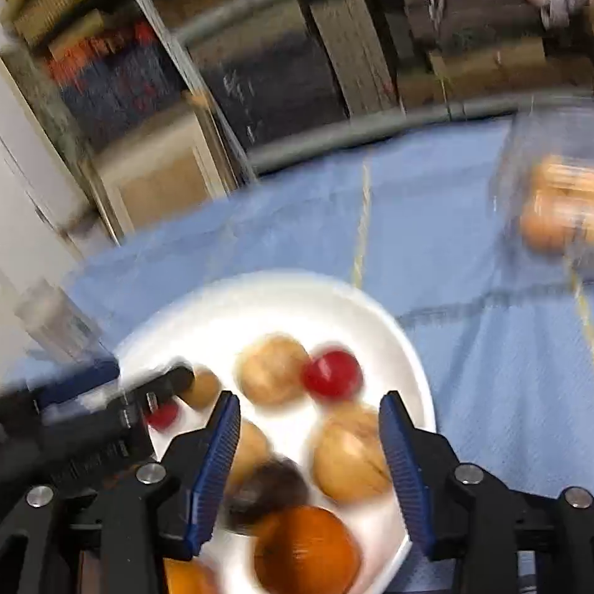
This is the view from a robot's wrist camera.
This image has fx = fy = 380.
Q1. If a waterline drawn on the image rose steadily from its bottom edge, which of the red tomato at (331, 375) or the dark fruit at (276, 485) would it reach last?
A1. The red tomato

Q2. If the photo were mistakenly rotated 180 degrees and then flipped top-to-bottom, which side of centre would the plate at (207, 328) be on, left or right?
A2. Right

